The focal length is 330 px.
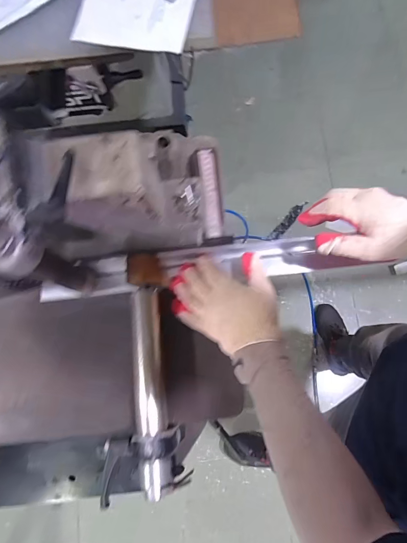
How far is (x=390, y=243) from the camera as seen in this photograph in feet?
1.256

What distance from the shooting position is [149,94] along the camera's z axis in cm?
155.2

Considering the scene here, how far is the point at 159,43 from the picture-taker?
2.211 feet

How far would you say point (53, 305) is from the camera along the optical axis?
54.9cm

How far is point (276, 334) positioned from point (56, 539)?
1698mm

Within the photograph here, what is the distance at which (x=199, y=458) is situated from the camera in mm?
1300

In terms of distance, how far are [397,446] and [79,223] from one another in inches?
19.33

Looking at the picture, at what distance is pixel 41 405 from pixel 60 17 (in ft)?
2.326

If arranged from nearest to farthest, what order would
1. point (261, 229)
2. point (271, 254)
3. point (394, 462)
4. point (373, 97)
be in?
point (394, 462), point (271, 254), point (261, 229), point (373, 97)

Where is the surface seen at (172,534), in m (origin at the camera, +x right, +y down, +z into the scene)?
(-0.114, 1.055, 1.273)

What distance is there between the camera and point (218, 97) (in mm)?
1802

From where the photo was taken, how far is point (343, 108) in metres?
1.767

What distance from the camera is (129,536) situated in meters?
1.289

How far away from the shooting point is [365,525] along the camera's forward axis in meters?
0.254

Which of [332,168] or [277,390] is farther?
[332,168]

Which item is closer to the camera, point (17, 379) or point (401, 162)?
point (17, 379)

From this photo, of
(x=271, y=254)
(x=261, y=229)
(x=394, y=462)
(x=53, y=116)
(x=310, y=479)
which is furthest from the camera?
(x=261, y=229)

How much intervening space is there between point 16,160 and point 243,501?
1425 millimetres

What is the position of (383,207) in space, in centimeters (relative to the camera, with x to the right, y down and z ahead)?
(21.8, -7.4, 38.5)

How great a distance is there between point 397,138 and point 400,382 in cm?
177.2

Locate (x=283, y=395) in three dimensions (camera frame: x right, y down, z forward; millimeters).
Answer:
(92, 140, 355)

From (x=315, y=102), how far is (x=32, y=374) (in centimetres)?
181.5

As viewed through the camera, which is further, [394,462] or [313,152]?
[313,152]
